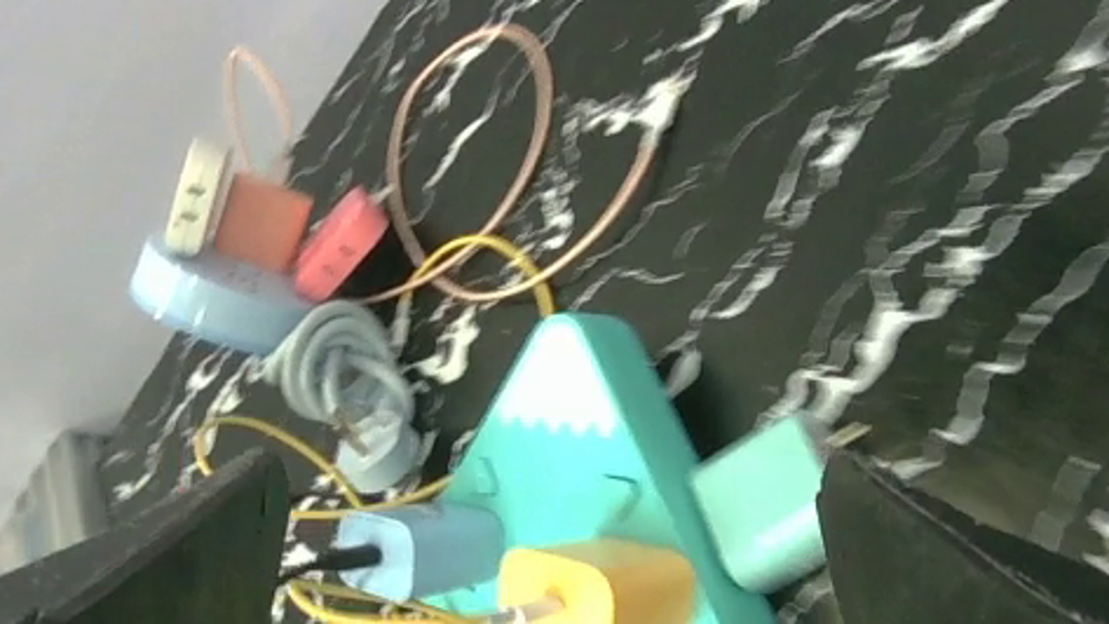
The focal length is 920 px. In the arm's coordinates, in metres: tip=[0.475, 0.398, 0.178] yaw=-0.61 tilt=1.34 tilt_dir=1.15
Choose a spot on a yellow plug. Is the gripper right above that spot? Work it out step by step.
Yellow plug: at (624, 589)
Where the gripper would land: (924, 588)
Offset right in the picture ≈ -0.058 m
Offset up in the picture ≈ -0.003 m
Picture right, in the arm's axes = (cos(yaw), sin(yaw)) = (cos(-0.61), sin(-0.61)) = (0.820, -0.573)
Picture up, in the arm's axes = (-sin(yaw), cos(yaw)) = (0.573, 0.820)
Move = offset right × picture right + offset up × picture up = -0.058 × (0.820, -0.573) + (-0.003) × (0.573, 0.820) = (-0.049, 0.031) m
New position = tip + move = (0.475, 0.398) + (-0.049, 0.031) = (0.426, 0.429) m
Length of the move = √((-0.049)² + 0.031²) = 0.058 m
Lined up (within 0.02 m)? 0.058 ≥ 0.02, so no
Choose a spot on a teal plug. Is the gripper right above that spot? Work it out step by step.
Teal plug: at (753, 489)
Where the gripper would land: (924, 588)
Offset right in the picture ≈ -0.037 m
Offset up in the picture ≈ 0.030 m
Picture right, in the arm's axes = (cos(yaw), sin(yaw)) = (cos(-0.61), sin(-0.61)) = (0.820, -0.573)
Picture up, in the arm's axes = (-sin(yaw), cos(yaw)) = (0.573, 0.820)
Move = offset right × picture right + offset up × picture up = -0.037 × (0.820, -0.573) + 0.030 × (0.573, 0.820) = (-0.013, 0.046) m
New position = tip + move = (0.475, 0.398) + (-0.013, 0.046) = (0.462, 0.444) m
Length of the move = √((-0.013)² + 0.046²) = 0.048 m
Lined up (within 0.02 m)? 0.048 ≥ 0.02, so no
